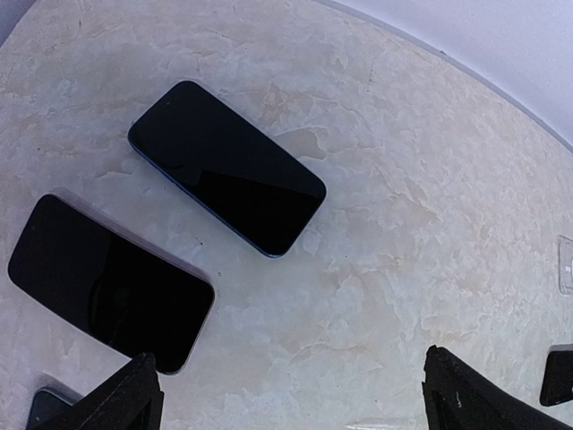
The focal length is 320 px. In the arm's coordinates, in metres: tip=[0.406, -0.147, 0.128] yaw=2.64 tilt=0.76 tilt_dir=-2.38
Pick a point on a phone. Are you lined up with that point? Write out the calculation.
Phone: pixel (252, 184)
Spot straight below the gripper: (242, 334)
Offset right in the picture ≈ 0.005 m
Offset up in the picture ≈ 0.104 m
Picture right, in the arm's axes = (cos(yaw), sin(yaw)) = (cos(2.64), sin(2.64)) = (-0.877, 0.481)
Picture up, in the arm's axes = (-sin(yaw), cos(yaw)) = (-0.481, -0.877)
Move = offset right · picture right + offset up · picture up = 0.005 · (-0.877, 0.481) + 0.104 · (-0.481, -0.877) = (-0.054, -0.089) m
New position = tip + move = (0.406, -0.147) + (-0.054, -0.089) = (0.352, -0.236) m
Length of the move = √((-0.054)² + (-0.089)²) = 0.104 m
Lined up (within 0.02 m)? 0.104 ≥ 0.02, so no
